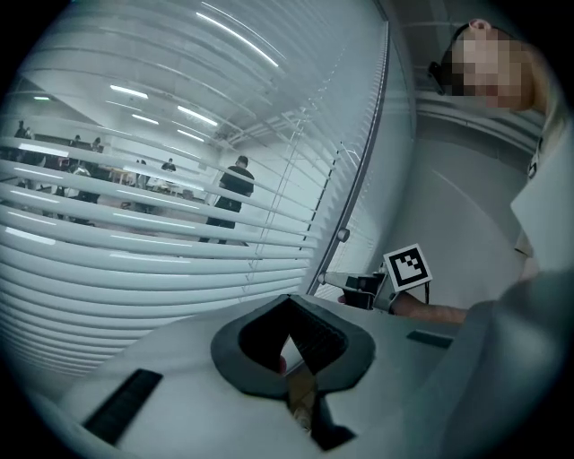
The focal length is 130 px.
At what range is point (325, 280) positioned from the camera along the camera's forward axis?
0.274m

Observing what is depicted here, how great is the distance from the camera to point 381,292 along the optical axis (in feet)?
0.582

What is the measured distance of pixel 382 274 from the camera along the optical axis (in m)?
0.189
